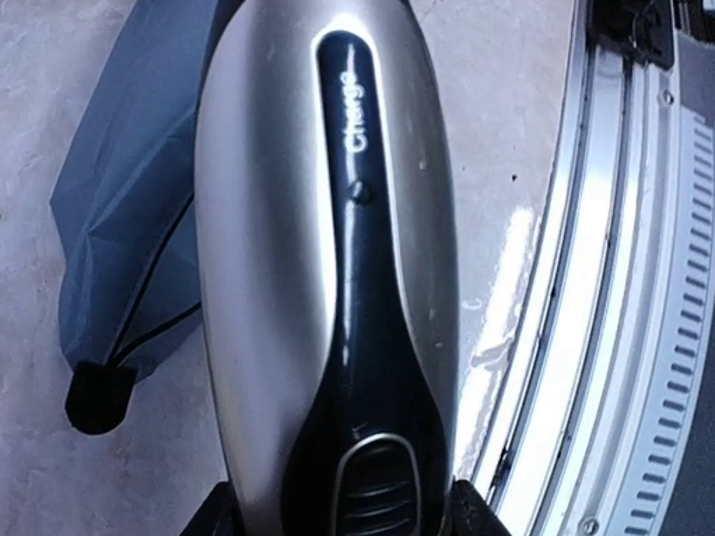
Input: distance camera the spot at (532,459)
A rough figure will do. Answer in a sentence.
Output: It's 0.24 m away.
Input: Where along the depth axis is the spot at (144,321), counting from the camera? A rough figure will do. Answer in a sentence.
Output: The spot at (144,321) sits about 0.20 m away.
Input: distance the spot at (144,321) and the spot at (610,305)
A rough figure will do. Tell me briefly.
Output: Estimated: 0.24 m.
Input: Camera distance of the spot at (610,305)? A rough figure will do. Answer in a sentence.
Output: That's 0.25 m.
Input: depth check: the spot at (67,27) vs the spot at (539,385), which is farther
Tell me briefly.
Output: The spot at (67,27), I'd say.
